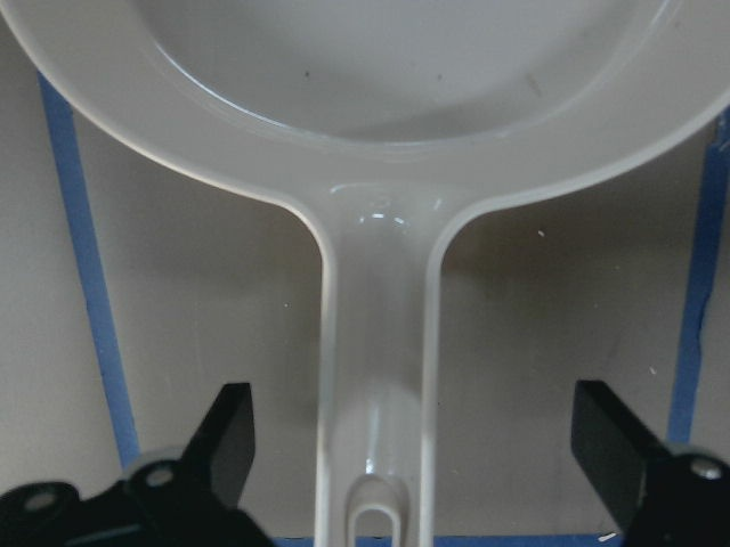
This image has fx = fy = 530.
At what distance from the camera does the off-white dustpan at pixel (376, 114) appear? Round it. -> 7 in
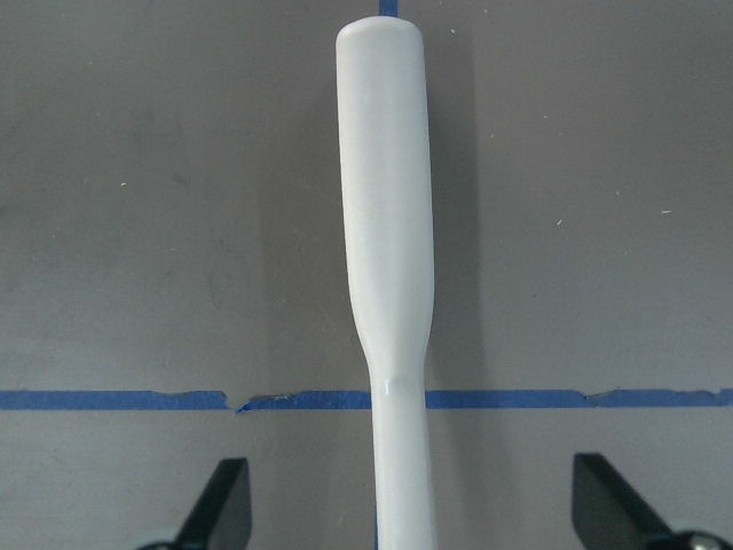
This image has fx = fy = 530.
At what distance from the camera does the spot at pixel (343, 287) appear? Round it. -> 11 in
